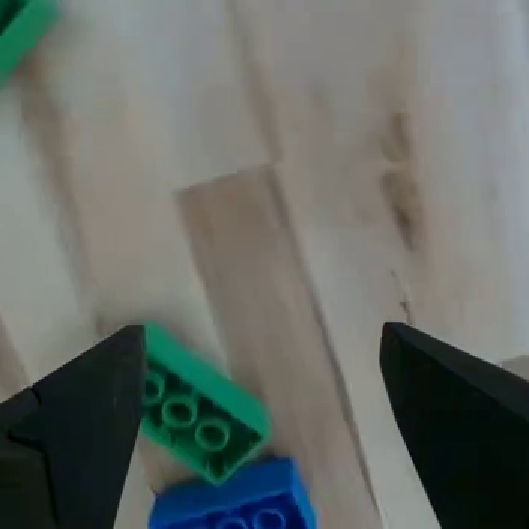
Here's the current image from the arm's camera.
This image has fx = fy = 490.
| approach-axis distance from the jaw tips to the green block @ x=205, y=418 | 59 mm |
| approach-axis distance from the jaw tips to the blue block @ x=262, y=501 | 56 mm |
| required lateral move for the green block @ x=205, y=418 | left |
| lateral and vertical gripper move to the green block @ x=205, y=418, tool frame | left by 18 mm / down by 68 mm |
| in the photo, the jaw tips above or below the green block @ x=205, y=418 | above |
